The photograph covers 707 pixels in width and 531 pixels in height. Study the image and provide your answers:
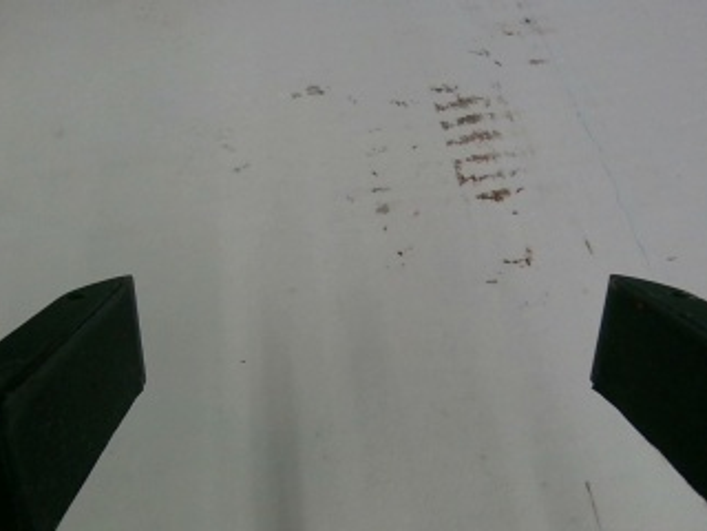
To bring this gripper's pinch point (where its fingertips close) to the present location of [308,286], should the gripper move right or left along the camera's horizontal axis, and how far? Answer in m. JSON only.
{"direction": "left", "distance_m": 0.021}

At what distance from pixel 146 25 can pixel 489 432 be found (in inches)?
10.18

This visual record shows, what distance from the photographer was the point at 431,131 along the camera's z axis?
24.2 centimetres

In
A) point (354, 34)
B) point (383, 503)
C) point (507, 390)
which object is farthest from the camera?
point (354, 34)

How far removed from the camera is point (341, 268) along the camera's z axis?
20.7 centimetres

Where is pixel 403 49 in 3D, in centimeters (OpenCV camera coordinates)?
(2.7, -11.7, 26.2)

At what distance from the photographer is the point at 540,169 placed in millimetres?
240

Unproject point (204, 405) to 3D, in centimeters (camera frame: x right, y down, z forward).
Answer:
(-5.6, 5.3, 17.8)

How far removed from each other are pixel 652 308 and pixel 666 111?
23.5 centimetres

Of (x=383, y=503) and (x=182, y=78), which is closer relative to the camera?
(x=383, y=503)

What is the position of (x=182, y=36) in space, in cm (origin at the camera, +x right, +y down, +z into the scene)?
(-9.1, -12.1, 24.8)

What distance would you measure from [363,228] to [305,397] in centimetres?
7.7

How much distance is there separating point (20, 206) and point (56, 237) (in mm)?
23

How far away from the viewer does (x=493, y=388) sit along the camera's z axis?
0.194m

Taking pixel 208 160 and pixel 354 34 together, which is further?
pixel 354 34

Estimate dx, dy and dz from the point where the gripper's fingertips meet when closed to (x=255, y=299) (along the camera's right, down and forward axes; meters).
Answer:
(-0.043, 0.008, 0.084)

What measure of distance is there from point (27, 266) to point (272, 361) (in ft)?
0.359

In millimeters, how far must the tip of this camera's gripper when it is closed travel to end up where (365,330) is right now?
87

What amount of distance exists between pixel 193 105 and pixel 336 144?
74mm

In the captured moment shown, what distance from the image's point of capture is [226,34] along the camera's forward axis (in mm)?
252

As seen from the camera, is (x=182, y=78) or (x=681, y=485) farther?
(x=182, y=78)

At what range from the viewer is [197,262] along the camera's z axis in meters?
0.200

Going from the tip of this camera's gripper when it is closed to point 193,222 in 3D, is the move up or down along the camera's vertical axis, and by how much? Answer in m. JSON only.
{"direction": "up", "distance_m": 0.025}

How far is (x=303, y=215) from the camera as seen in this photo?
21.5 cm

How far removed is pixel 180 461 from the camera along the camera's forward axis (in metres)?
0.169

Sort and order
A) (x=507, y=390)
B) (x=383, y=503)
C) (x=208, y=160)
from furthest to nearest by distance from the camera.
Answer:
(x=208, y=160)
(x=507, y=390)
(x=383, y=503)

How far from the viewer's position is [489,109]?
0.252 metres
